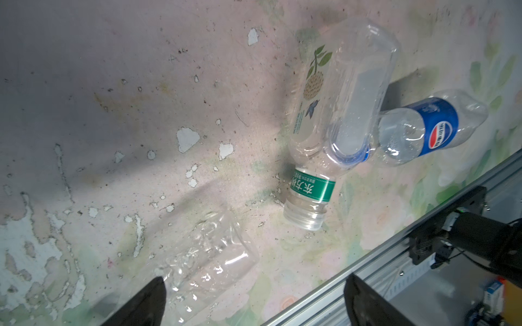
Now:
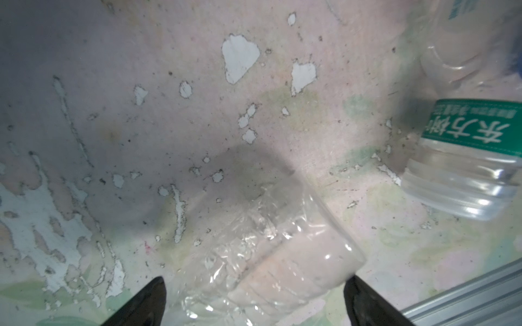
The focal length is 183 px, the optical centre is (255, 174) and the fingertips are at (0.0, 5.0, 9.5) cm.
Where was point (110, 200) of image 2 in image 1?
[84, 226]
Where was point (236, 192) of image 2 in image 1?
[182, 218]
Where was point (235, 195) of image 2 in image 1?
[182, 220]
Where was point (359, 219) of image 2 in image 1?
[266, 233]
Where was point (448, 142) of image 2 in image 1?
[296, 191]
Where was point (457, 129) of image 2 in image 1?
[298, 185]
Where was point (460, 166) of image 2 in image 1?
[300, 204]
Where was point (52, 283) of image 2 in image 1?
[11, 301]
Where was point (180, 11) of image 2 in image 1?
[151, 113]
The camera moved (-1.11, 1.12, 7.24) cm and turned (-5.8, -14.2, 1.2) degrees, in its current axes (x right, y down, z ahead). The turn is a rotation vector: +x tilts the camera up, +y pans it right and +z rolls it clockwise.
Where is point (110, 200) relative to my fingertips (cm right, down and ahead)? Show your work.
In image 1: (84, 226)
Lens distortion: small
Corrected for the turn = (84, 226) rotated by (5.8, 14.2, -1.2) degrees = (157, 202)
Disparity in x = 157 - 110 = 47 px
Pixels from centre = 157 - 255 = -98 px
Depth = (focal length · move right - pixels from centre · move ahead) / disparity = (183 · (-1.11) - (-98) · 7.24) / 47 = (-203.13 - (-709.52)) / 47 = 506.39 / 47 = 10.8 cm
Right of the camera = (x - centre x) · depth / focal length = (110 - 255) · 10.8 / 183 = -8.6 cm
Down from the camera = (y - centre y) · depth / focal length = (200 - 174) · 10.8 / 183 = 1.5 cm
Offset = (right, down, depth) - fingertips = (-8.6, 1.5, 10.8) - (0.0, 5.0, 9.5) = (-8.6, -3.5, 1.3) cm
Would closing now pinch that exact spot? no
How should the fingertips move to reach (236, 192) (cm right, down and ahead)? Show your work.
In image 1: (182, 218)
Lens distortion: small
Corrected for the turn = (182, 218) rotated by (5.8, 14.2, -1.2) degrees = (232, 198)
Disparity in y = 198 - 192 = 6 px, too small to triangulate
Estimated depth ≈ 11.8 cm
Right of the camera = (x - centre x) · depth / focal length = (236 - 255) · 11.8 / 183 = -1.2 cm
Down from the camera = (y - centre y) · depth / focal length = (192 - 174) · 11.8 / 183 = 1.2 cm
Offset = (right, down, depth) - fingertips = (-1.2, 1.2, 11.8) - (0.0, 5.0, 9.5) = (-1.2, -3.8, 2.3) cm
Would closing now pinch that exact spot? no
